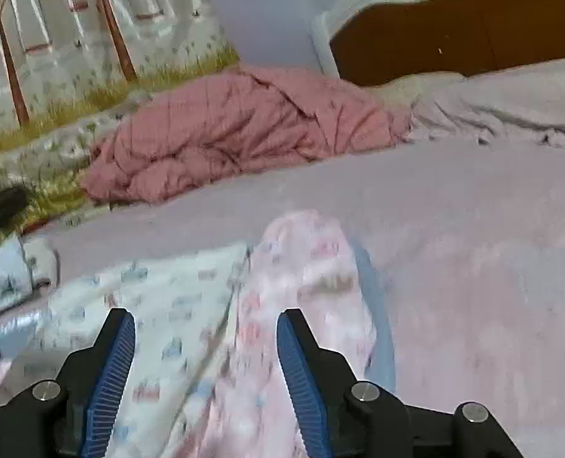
[request] Distance of pixel (225, 128) from the lens? Answer in cm.
[reply] about 104.7 cm
[request] Can you tell how much farther the camera is from pixel (372, 45) than from pixel (58, 33)? Answer in cm.
[reply] about 23.6 cm
[request] How far is pixel (141, 190) from pixel (39, 413)? Answer in cm.
[reply] about 104.9 cm
